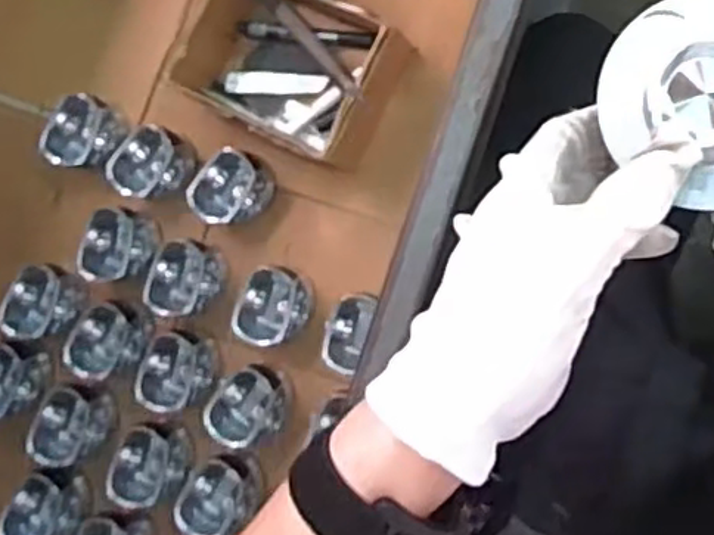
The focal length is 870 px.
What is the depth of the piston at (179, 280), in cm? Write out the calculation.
Endpoints: (144, 278), (226, 278)
Actual size: about 8.7 cm
Size in pixels = 226 - 144 = 82 px
Distance = focal length * actual size / size in pixels = 870 * 8.7 / 82 = 92.3 cm
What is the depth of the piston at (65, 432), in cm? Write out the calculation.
Endpoints: (28, 427), (115, 426)
Actual size: about 9.1 cm
Size in pixels = sqrt((115 - 28)^2 + (427 - 426)^2) = 87 px
Distance = focal length * actual size / size in pixels = 870 * 9.1 / 87 = 91.0 cm
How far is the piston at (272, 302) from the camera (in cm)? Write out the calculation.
Endpoints: (233, 308), (313, 307)
Actual size: about 8.3 cm
Size in pixels = sqrt((313 - 233)^2 + (308 - 307)^2) = 80 px
Distance = focal length * actual size / size in pixels = 870 * 8.3 / 80 = 90.3 cm
